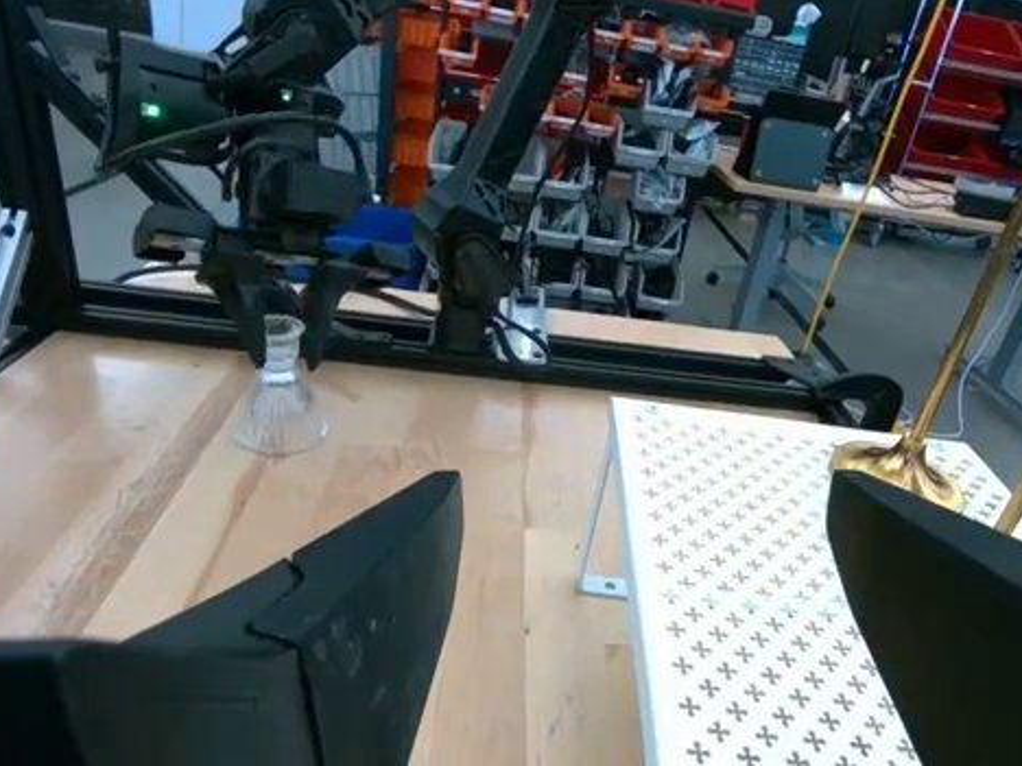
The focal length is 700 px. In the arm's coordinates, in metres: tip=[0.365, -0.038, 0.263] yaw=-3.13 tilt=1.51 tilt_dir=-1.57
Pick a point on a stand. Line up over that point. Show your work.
Stand: at (789, 570)
Where the gripper would land: below the picture
Gap right in the picture ≈ 0.100 m
Gap up in the picture ≈ 0.143 m
Picture right, in the arm's axes = (cos(yaw), sin(yaw)) = (cos(-3.13), sin(-3.13)) = (-1.000, -0.012)
Picture up, in the arm's axes = (-sin(yaw), cos(yaw)) = (0.012, -1.000)
Move = gap right * picture right + gap up * picture up = 0.100 * (-1.000, -0.012) + 0.143 * (0.012, -1.000) = (-0.098, -0.144) m
Target = tip + move = (0.365, -0.038) + (-0.098, -0.144) = (0.267, -0.182) m
Length of the move = sqrt((-0.098)^2 + (-0.144)^2) = 0.174 m
Lined up already (within 0.02 m)? 0.174 >= 0.02, so no
